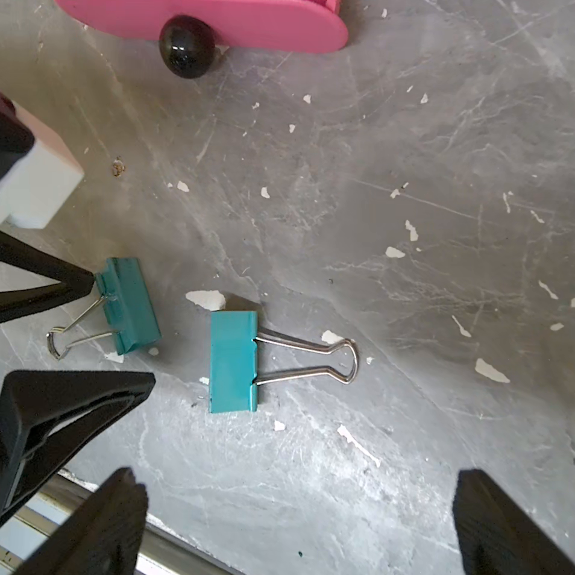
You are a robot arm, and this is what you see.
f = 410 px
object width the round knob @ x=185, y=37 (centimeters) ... 3
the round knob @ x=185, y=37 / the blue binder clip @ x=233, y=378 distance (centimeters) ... 18
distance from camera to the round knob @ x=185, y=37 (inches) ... 9
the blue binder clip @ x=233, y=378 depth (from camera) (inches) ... 9
